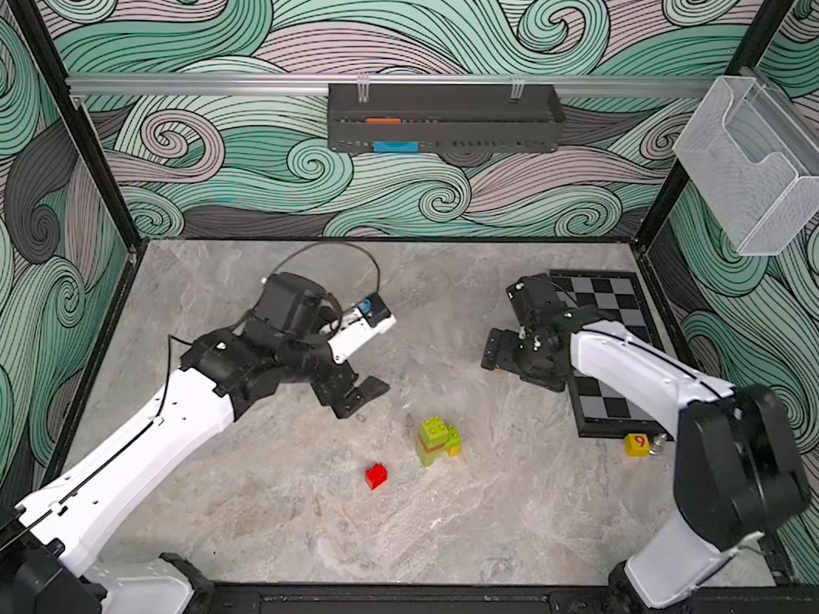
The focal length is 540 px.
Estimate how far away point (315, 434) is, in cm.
93.7
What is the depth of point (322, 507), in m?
0.855
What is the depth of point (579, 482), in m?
0.881
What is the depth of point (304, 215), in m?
1.220
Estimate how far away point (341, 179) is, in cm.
116.1
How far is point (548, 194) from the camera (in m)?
1.190
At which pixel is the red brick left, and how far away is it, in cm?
(376, 476), 86.5 cm
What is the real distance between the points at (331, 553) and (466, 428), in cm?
30.8
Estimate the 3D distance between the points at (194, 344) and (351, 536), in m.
0.451
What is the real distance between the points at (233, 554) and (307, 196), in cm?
70.4
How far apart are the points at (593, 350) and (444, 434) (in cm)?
28.5
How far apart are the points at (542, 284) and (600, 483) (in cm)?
37.4
